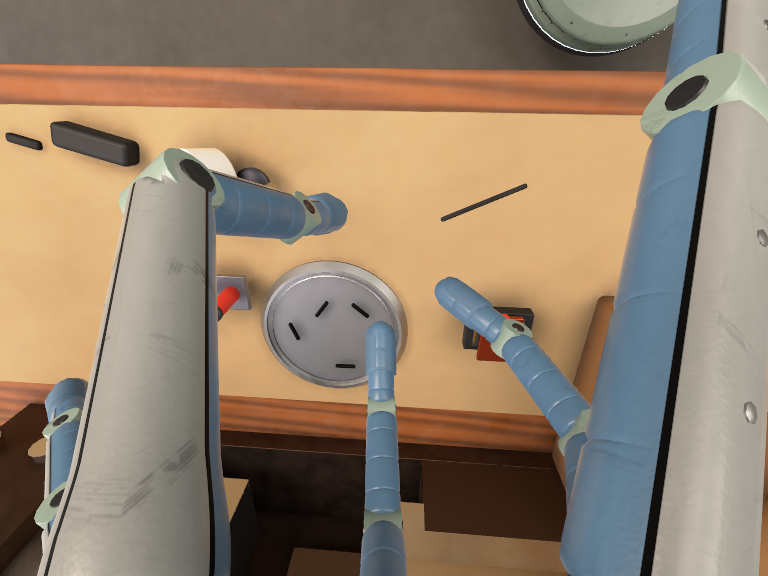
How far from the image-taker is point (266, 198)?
0.317 ft

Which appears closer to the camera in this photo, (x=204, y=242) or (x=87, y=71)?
(x=204, y=242)

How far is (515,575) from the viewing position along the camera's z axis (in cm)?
55.9

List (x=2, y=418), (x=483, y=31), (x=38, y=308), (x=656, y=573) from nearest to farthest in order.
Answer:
1. (x=656, y=573)
2. (x=38, y=308)
3. (x=2, y=418)
4. (x=483, y=31)

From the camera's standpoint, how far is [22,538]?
0.58 metres

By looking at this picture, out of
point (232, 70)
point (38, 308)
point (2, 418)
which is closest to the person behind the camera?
point (232, 70)

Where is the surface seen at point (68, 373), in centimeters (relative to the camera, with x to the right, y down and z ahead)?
(-63.4, 17.2, 75.8)

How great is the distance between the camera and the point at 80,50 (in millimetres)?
1155

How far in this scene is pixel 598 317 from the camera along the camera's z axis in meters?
0.60

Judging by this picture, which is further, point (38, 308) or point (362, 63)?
point (362, 63)

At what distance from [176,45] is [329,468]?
4.138ft

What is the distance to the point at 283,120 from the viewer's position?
1.712ft

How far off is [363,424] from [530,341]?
67.9 cm

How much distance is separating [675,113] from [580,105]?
1.738 ft

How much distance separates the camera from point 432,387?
2.314 ft

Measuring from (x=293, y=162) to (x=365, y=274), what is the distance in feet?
0.65

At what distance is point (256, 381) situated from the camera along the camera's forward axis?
73.1 cm

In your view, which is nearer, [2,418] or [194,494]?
[194,494]

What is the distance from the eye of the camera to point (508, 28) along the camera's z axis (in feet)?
3.45

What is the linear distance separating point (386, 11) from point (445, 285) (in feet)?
3.86

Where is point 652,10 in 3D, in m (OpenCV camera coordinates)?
(0.569, -0.588, 0.800)

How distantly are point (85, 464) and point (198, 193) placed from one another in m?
0.05

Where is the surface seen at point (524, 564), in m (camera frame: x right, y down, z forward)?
(0.214, 0.421, 0.575)
